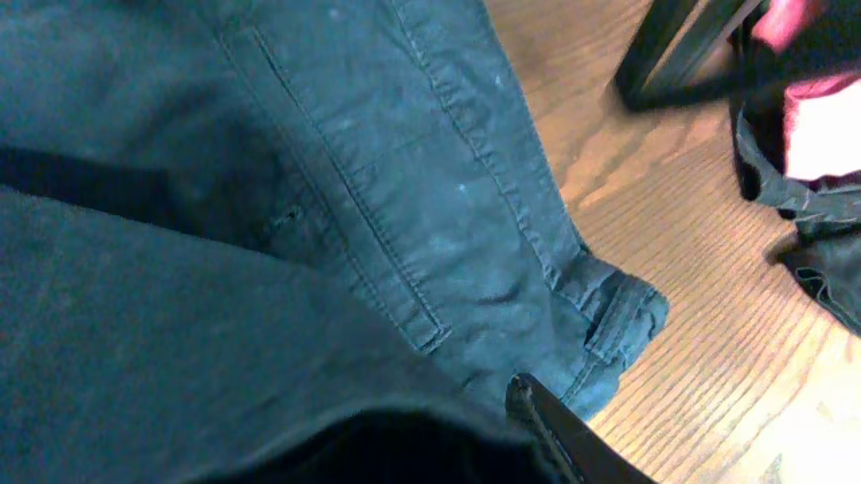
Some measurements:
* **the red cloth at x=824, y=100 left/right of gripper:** Right.
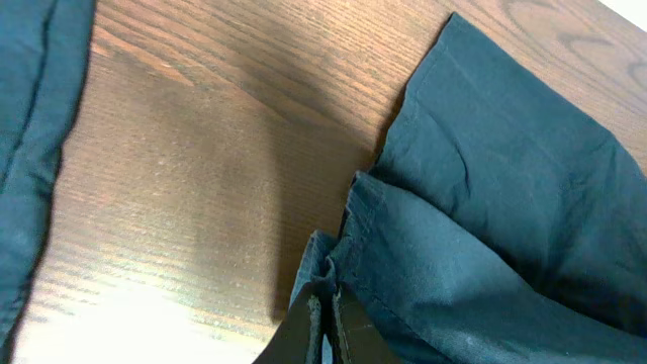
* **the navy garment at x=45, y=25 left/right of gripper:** Left.
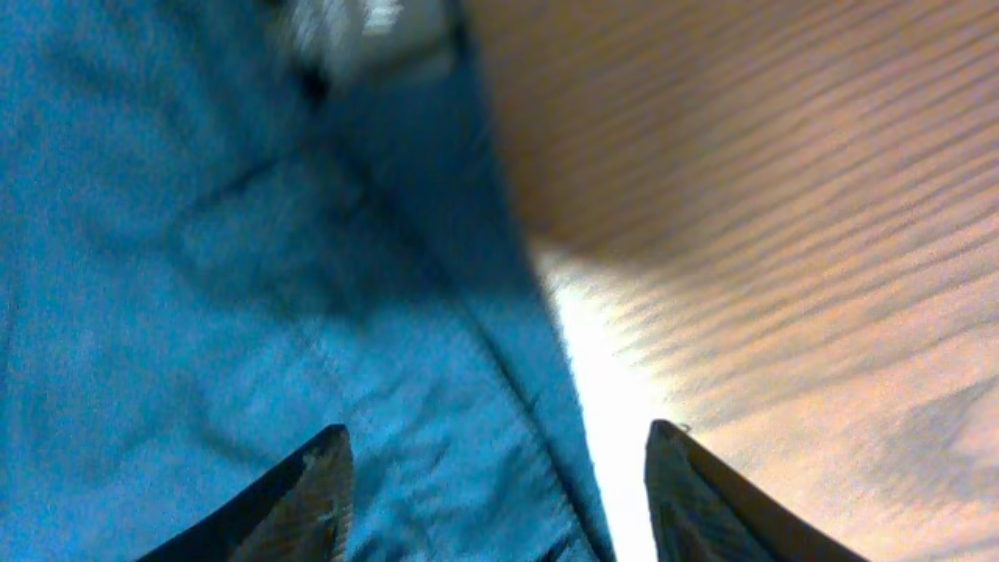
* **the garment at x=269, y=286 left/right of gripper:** Left.
